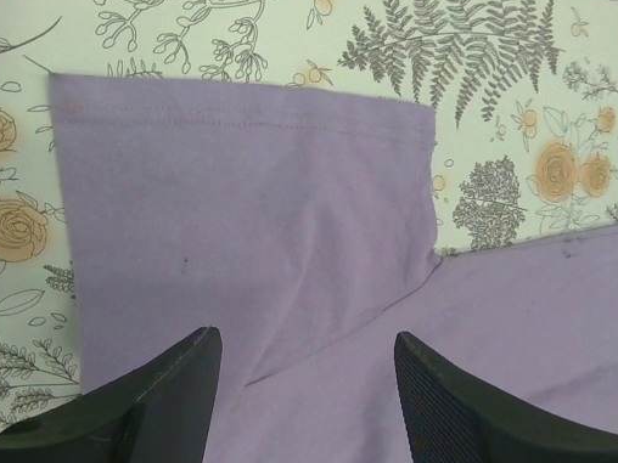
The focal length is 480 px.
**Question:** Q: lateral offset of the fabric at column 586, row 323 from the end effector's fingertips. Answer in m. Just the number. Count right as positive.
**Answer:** 0.207

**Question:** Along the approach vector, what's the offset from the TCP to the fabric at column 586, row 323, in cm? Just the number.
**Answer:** 12.0

